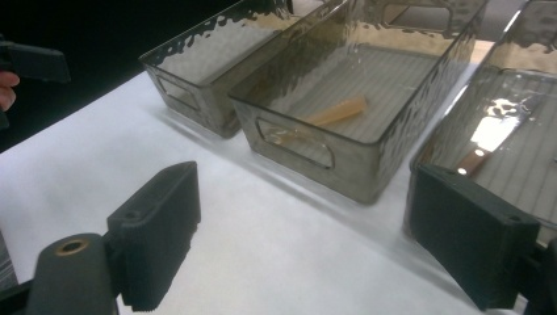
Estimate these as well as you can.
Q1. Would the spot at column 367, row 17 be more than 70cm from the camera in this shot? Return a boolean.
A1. false

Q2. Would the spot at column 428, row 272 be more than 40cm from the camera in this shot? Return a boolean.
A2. false

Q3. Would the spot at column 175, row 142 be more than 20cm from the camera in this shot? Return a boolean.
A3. true

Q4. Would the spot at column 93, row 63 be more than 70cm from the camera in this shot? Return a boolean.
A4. false

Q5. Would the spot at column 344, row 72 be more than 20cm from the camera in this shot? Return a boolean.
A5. true

